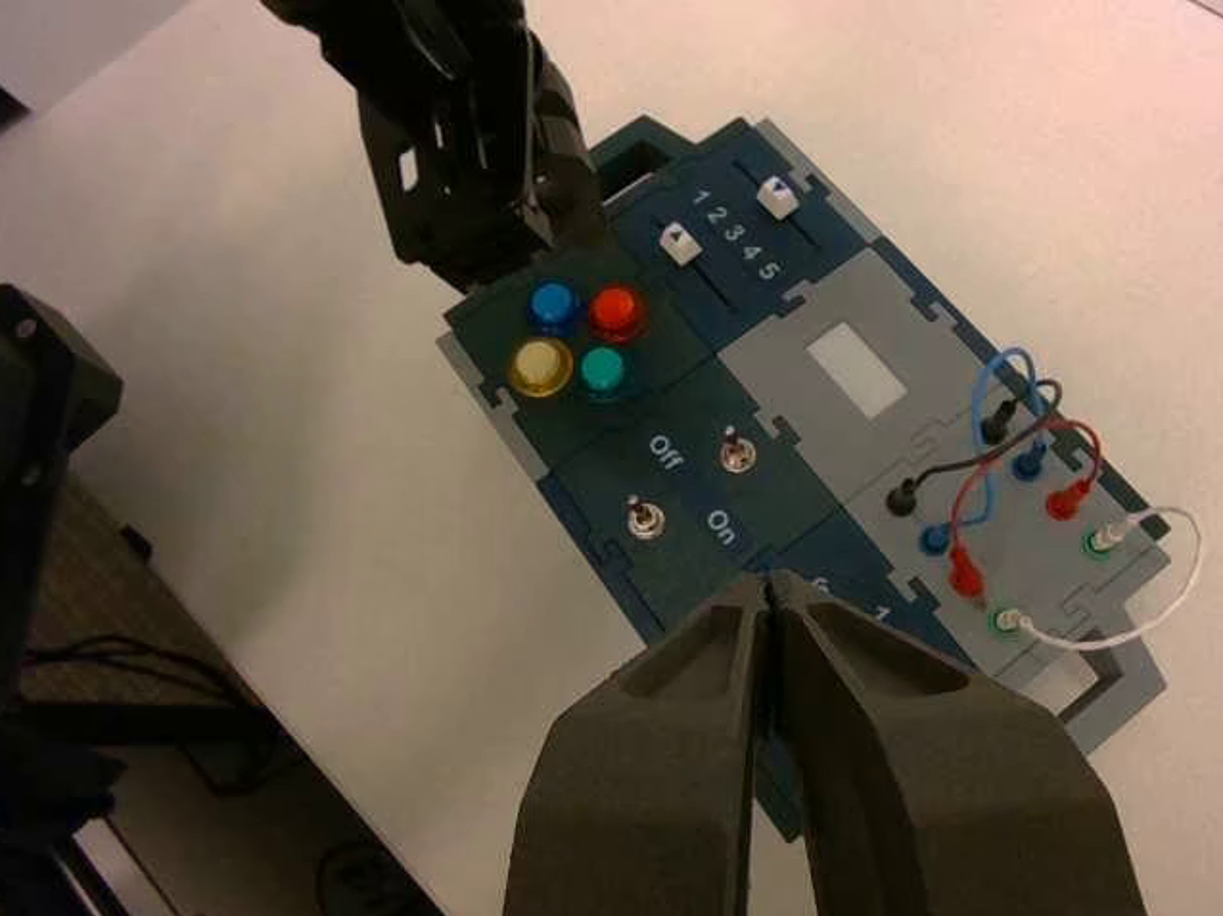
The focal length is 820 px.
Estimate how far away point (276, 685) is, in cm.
45.9
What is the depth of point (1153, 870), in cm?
39.4
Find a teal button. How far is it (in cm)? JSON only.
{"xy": [604, 363], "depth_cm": 40.0}
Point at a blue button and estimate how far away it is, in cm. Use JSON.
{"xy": [554, 305], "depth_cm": 41.2}
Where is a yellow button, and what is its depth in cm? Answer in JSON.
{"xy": [543, 359], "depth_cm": 40.4}
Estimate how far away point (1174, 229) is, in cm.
50.2
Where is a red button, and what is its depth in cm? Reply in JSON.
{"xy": [616, 305], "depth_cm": 40.9}
